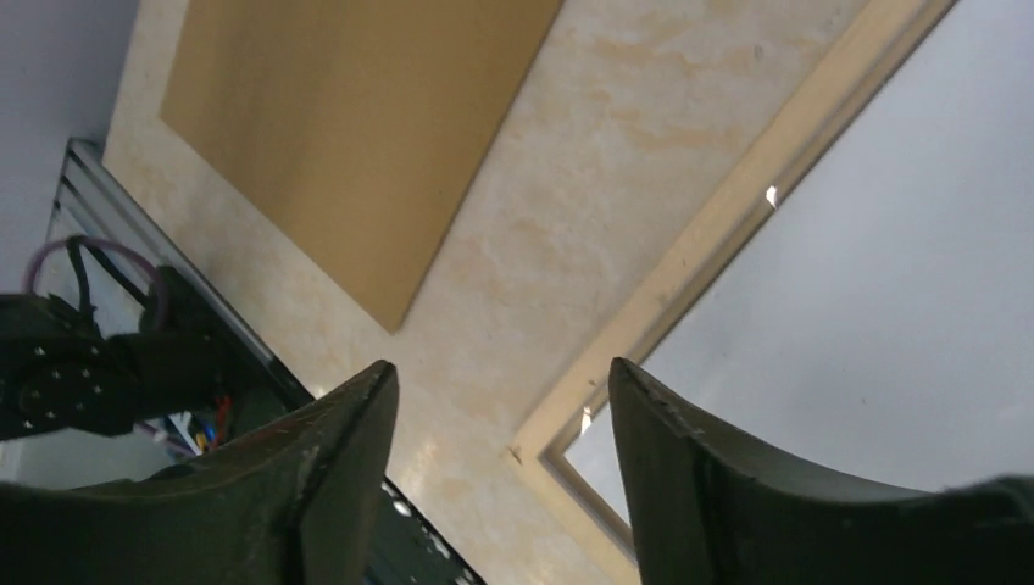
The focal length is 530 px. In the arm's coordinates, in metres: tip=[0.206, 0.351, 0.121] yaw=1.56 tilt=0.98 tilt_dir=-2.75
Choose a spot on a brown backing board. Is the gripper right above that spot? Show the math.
Brown backing board: pixel (339, 98)
Going straight down, the gripper lands at: (611, 345)
Error right in the picture: about -0.182 m
Error up in the picture: about 0.144 m
Picture right, in the arm's axes = (cos(yaw), sin(yaw)) = (cos(1.56), sin(1.56)) = (0.011, 1.000)
Picture up, in the arm's axes = (-sin(yaw), cos(yaw)) = (-1.000, 0.011)
Move = error right * picture right + error up * picture up = -0.182 * (0.011, 1.000) + 0.144 * (-1.000, 0.011) = (-0.146, -0.180) m
Goal = tip + move = (0.206, 0.351) + (-0.146, -0.180) = (0.060, 0.171) m
Distance to move = sqrt((-0.146)^2 + (-0.180)^2) = 0.232 m
Lined up (within 0.02 m)? 0.232 >= 0.02, so no
